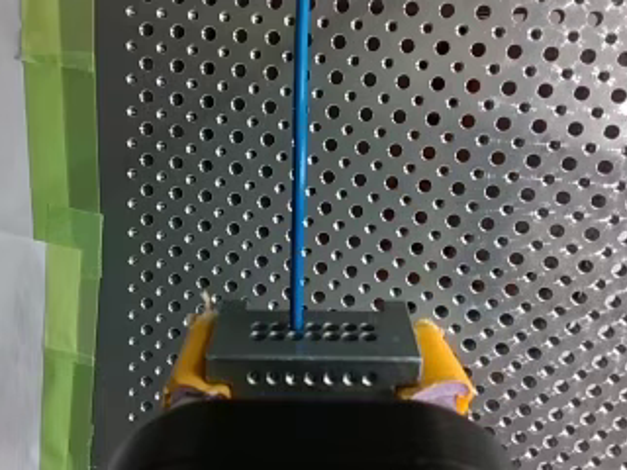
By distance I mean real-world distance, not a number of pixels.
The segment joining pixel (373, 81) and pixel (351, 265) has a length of 0.116 meters.
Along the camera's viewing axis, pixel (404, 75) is 0.354 meters out.
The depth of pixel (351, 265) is 0.384 meters.
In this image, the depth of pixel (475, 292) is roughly 0.376 meters.
